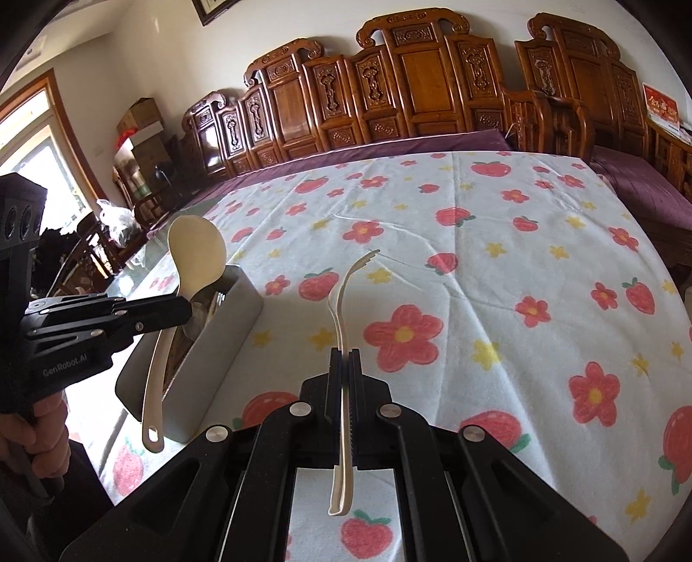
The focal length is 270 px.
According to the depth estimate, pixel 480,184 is 371 mm from the camera.
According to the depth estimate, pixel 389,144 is 1006 mm from the camera.
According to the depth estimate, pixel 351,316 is 262 mm from the camera.
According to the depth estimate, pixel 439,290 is 250 mm from the camera.
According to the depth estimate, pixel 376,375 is 210 mm from the camera.
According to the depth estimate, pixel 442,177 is 420 mm from the camera.
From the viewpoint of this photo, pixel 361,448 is 68 mm away.
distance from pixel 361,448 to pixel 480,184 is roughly 434 mm
